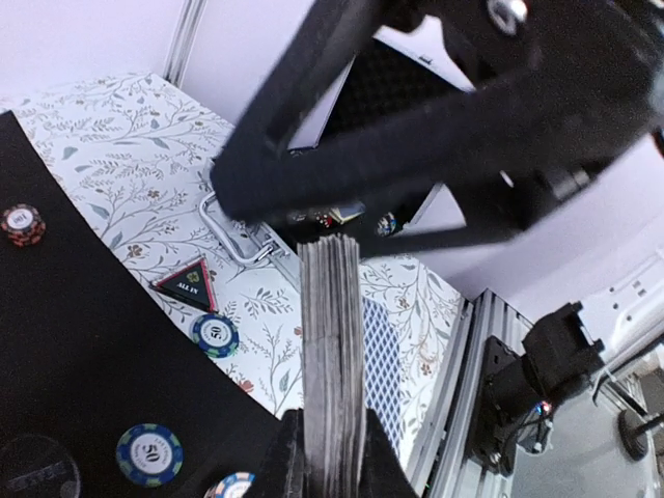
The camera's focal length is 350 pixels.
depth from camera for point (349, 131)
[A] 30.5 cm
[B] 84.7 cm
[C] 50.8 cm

C

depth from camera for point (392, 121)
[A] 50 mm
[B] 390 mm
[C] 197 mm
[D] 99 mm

A

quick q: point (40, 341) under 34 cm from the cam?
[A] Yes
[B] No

A

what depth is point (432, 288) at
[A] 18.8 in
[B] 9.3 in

A

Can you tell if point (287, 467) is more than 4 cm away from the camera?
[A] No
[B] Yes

B

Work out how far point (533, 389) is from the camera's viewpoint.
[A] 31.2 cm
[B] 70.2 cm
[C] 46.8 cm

A

